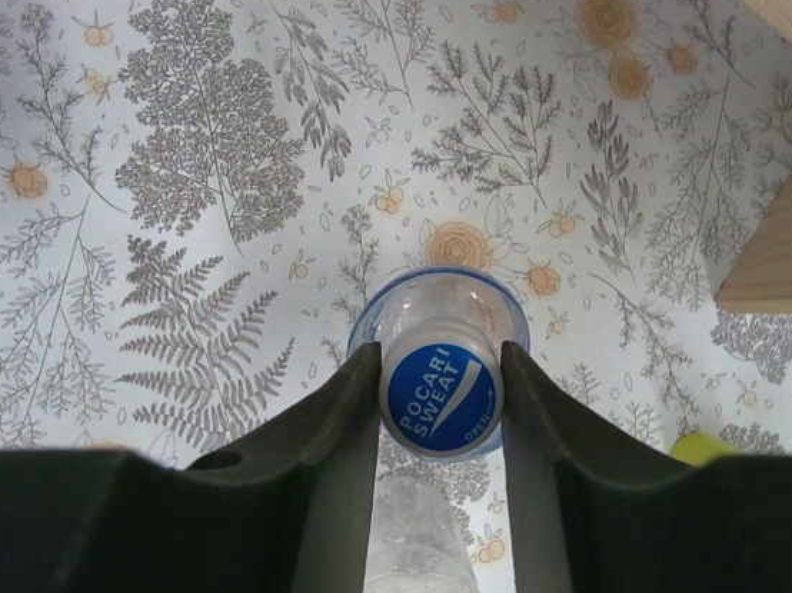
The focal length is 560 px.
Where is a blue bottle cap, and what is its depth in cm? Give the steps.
Location: (442, 392)
Endpoints: (441, 319), (441, 457)
Span in pixels = 457 - 319 = 138 px
Real span ≈ 3.2 cm
Distance from the camera = focal length · real span / span in pixels = 560 · 3.2 / 138 = 13.0 cm
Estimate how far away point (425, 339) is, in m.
0.13
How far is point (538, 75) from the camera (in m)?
0.35
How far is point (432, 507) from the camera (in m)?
0.30
